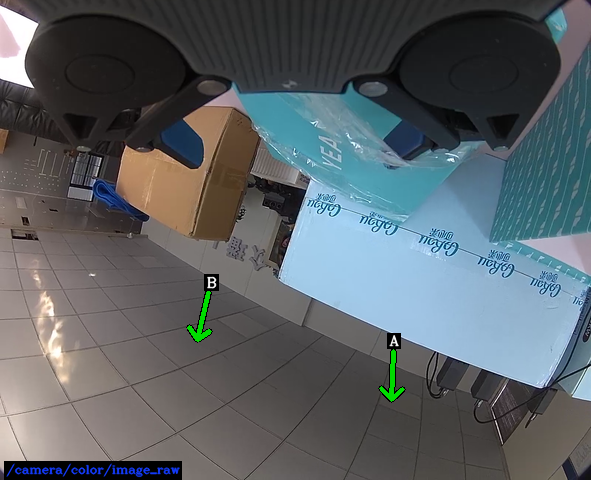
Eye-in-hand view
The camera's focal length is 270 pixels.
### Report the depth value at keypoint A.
8.8 feet

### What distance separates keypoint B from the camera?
9.3 feet

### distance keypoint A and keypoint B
7.8 feet

